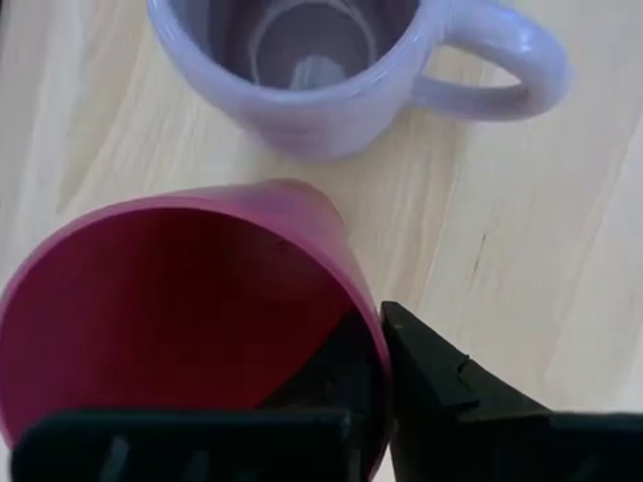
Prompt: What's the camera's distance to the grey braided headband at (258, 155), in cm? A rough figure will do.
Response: grey braided headband not found

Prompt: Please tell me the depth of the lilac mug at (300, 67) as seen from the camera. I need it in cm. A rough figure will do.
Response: 25

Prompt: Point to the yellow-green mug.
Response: not in view

